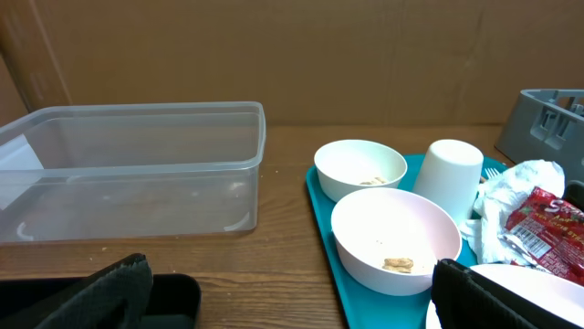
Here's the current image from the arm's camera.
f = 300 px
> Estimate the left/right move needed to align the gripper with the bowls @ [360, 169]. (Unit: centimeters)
Right 10 centimeters
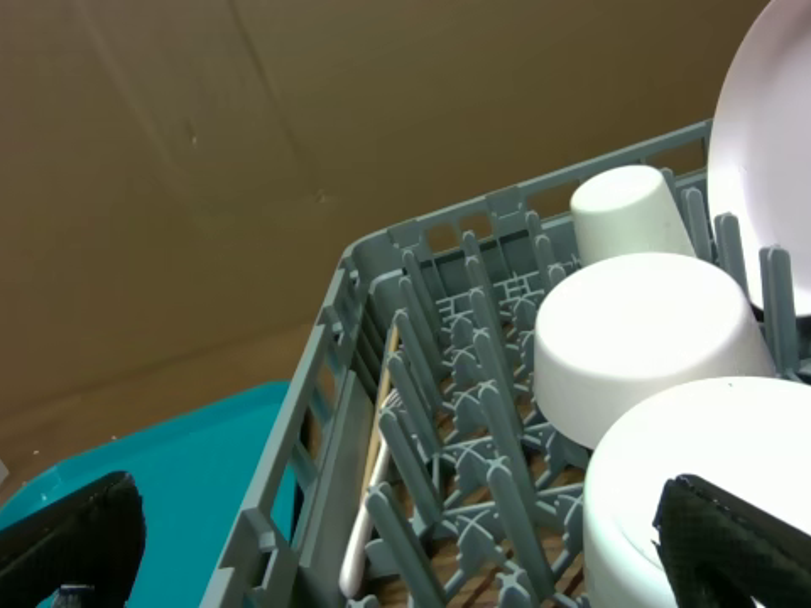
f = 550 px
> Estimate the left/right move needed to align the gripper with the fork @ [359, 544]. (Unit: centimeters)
Left 2 centimeters
